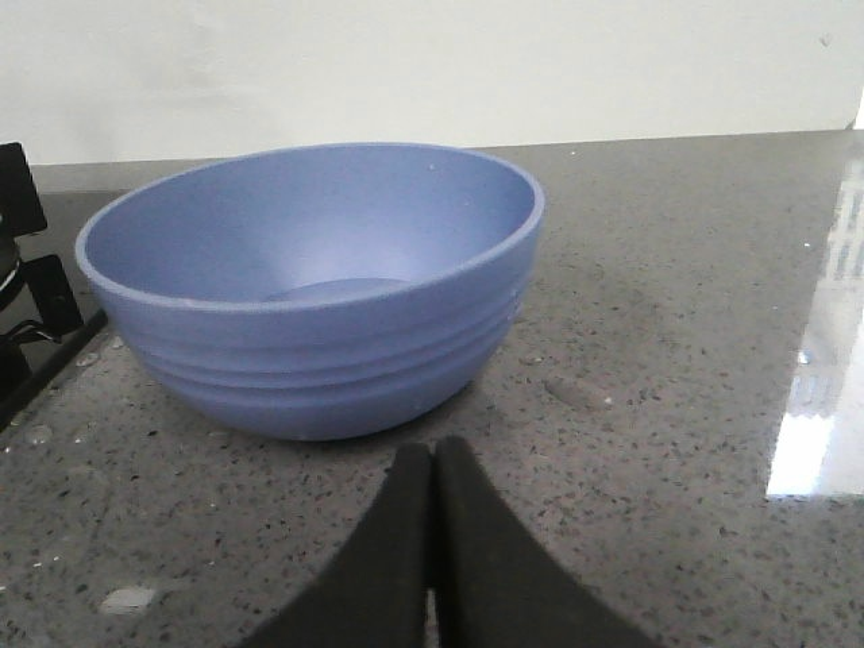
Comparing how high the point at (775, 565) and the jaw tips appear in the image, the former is lower.
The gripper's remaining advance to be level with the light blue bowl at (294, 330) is 5.0 cm.
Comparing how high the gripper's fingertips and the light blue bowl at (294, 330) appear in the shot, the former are lower.
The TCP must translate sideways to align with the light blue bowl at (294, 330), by 3.4 cm to the left.
